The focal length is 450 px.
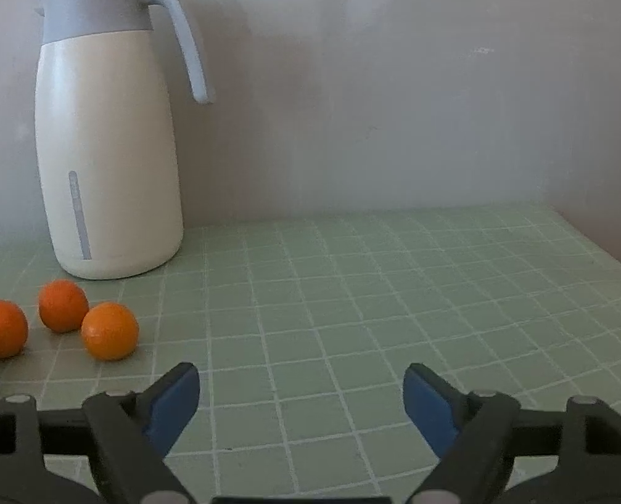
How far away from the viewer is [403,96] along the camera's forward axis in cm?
49.8

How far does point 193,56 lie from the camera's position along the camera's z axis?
0.343 metres

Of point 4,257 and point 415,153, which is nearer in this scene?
point 4,257

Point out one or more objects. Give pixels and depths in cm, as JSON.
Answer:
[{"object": "white thermos jug", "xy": [110, 122], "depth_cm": 33.7}, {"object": "green grid table", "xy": [436, 313], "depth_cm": 34.1}]

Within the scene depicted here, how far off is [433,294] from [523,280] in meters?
0.096

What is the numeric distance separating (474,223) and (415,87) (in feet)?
0.559

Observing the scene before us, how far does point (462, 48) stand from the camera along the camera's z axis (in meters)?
0.485

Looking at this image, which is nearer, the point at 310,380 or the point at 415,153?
the point at 310,380

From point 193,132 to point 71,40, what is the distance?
18.2 cm

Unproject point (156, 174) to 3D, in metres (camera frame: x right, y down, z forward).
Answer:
(-0.132, -0.067, 0.377)

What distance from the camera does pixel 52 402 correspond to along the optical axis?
24.3cm

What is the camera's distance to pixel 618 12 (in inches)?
19.32

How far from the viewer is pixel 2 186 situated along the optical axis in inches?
17.73

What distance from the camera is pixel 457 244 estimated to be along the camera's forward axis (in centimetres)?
45.5

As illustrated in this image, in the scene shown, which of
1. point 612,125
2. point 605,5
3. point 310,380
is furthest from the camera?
point 612,125

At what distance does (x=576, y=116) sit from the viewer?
0.545 metres

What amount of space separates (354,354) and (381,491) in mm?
111

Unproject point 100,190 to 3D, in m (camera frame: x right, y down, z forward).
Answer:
(-0.172, -0.052, 0.349)
